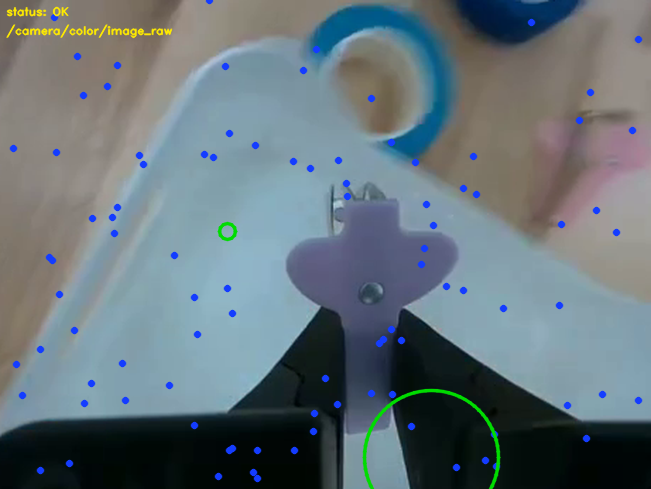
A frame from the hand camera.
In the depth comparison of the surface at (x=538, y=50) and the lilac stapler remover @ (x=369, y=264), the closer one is the lilac stapler remover @ (x=369, y=264).
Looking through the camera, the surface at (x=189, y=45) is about 18.2 cm away.
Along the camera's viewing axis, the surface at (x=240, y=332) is 18.5 cm out.
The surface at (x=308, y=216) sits 19.2 cm from the camera.
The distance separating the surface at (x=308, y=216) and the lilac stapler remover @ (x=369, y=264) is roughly 10.3 cm.
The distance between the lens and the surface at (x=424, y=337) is 8.7 cm.
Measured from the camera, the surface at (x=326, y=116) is 18.9 cm away.
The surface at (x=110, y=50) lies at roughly 17.4 cm from the camera.
